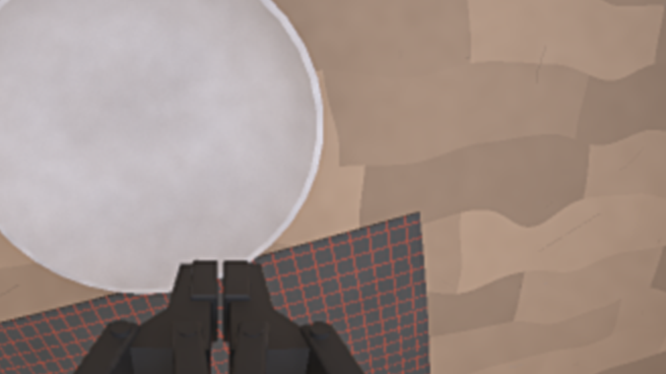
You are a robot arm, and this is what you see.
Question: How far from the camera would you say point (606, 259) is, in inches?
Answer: roughly 14 inches

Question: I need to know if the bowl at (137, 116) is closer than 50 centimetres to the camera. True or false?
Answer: true

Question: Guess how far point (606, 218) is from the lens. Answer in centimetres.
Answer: roughly 34 centimetres

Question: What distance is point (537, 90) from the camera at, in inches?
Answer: roughly 11 inches

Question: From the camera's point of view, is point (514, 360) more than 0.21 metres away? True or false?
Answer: true

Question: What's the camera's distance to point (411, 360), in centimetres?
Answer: roughly 36 centimetres

